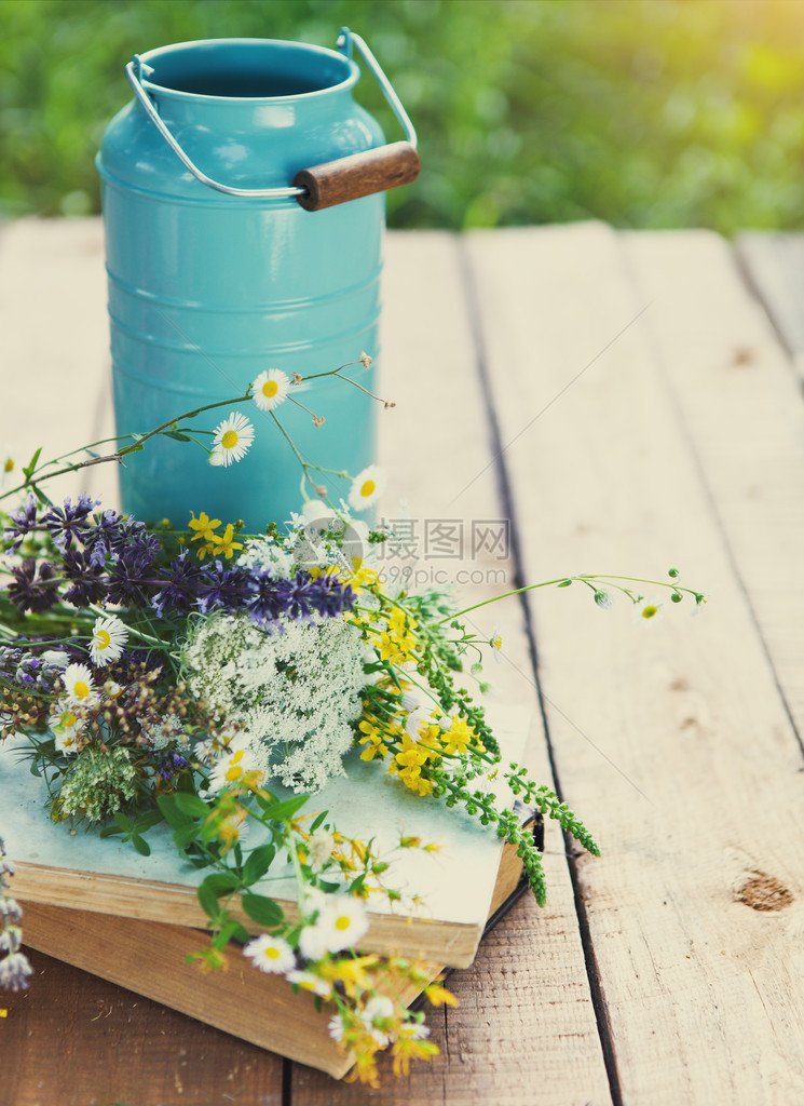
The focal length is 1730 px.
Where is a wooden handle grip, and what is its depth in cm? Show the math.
Location: (357, 176)
Edge pixels: (297, 197), (418, 157)
Size in the image = sqrt((418 - 297)**2 + (197 - 157)**2) = 127 px
Real size ~ 5.7 cm
Distance = focal length * real size / size in the image = 1730 * 5.7 / 127 = 77.6 cm
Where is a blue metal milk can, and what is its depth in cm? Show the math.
Location: (243, 264)
Edge pixels: (226, 520), (261, 42)
Size in the image = sqrt((261 - 226)**2 + (520 - 42)**2) = 479 px
Real size ~ 22.2 cm
Distance = focal length * real size / size in the image = 1730 * 22.2 / 479 = 80.2 cm
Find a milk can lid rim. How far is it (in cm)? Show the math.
Location: (251, 99)
Edge pixels: (144, 66), (358, 71)
Size in the image = sqrt((358 - 144)**2 + (71 - 66)**2) = 214 px
Real size ~ 10.1 cm
Distance = focal length * real size / size in the image = 1730 * 10.1 / 214 = 81.6 cm
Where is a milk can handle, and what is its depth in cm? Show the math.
Location: (327, 173)
Edge pixels: (154, 126), (418, 162)
Size in the image = sqrt((418 - 154)**2 + (162 - 126)**2) = 266 px
Real size ~ 11.9 cm
Distance = focal length * real size / size in the image = 1730 * 11.9 / 266 = 77.4 cm
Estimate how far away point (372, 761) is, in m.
0.756
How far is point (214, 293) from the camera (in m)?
0.790
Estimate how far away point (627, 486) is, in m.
1.048
